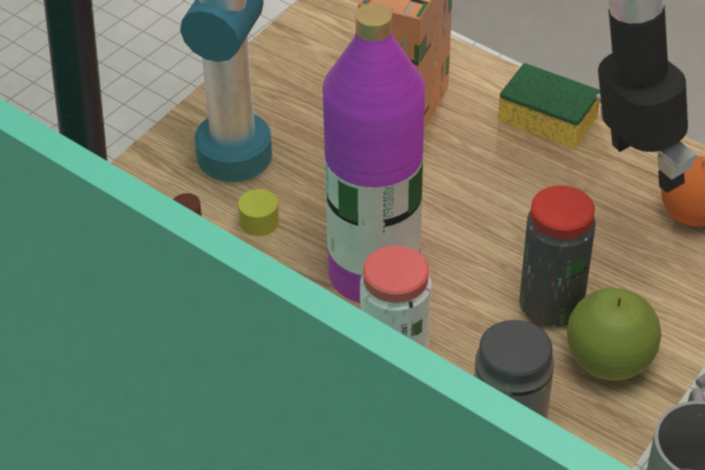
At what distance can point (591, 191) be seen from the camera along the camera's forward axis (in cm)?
161.7

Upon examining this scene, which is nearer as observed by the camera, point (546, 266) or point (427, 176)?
point (546, 266)

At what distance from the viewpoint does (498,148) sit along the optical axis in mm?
1661

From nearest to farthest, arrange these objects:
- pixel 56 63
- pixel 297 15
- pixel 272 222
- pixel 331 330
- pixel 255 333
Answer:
pixel 331 330 → pixel 255 333 → pixel 56 63 → pixel 272 222 → pixel 297 15

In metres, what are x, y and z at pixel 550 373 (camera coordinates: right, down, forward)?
(0.166, 0.116, 1.350)

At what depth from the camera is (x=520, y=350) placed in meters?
1.343

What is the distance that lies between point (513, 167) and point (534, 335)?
32.6cm

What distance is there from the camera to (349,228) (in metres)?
1.448

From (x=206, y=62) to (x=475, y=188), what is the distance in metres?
0.299

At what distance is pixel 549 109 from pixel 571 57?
121.9 cm

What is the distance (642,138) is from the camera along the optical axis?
1.397m

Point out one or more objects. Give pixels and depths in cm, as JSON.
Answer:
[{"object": "jar", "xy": [398, 291], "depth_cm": 137.9}, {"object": "mug", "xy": [680, 436], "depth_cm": 134.4}]

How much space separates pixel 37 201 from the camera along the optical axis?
104.1 cm

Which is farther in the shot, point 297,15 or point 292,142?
point 297,15

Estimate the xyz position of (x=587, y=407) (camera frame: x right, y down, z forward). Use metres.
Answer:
(0.209, 0.153, 1.429)

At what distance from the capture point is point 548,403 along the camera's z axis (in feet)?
4.530

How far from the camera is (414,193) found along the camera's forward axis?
1435 millimetres

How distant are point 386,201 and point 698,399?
316 millimetres
